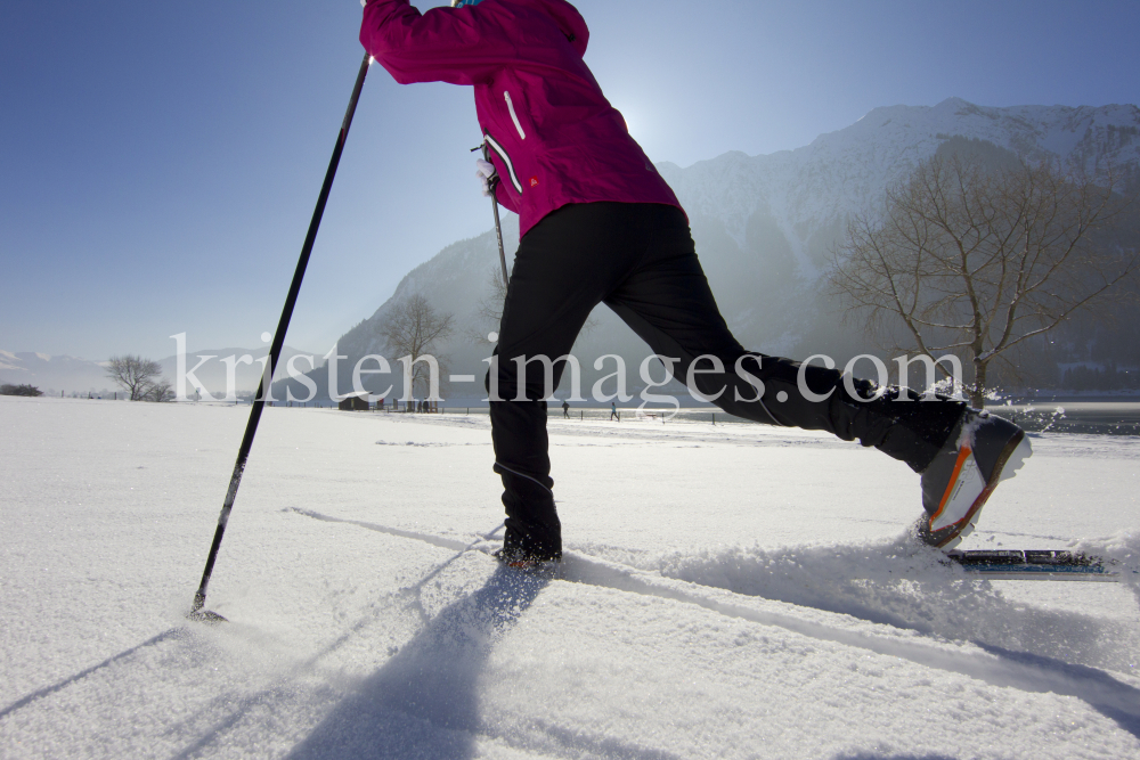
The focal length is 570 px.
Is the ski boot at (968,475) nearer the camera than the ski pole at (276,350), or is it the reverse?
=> Going with the ski boot.
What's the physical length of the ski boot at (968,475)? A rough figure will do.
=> I'd say 265 mm.
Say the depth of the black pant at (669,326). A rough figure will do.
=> I'd say 1257 mm.
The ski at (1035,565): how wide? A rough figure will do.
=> About 56 mm across.
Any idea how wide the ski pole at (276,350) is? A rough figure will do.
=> Approximately 19 mm.
